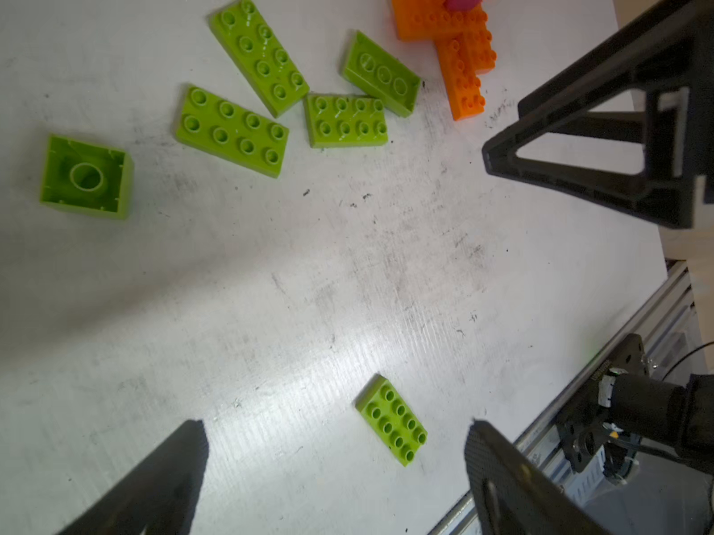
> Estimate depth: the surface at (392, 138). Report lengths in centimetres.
It's about 25.2 cm away.
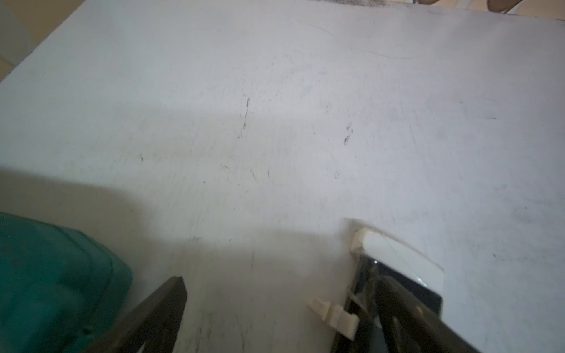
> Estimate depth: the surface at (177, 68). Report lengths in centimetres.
It's about 20.3 cm away.
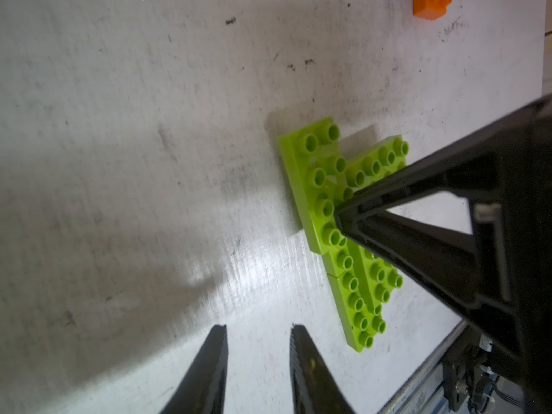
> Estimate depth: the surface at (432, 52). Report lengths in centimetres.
It's about 21.0 cm away.
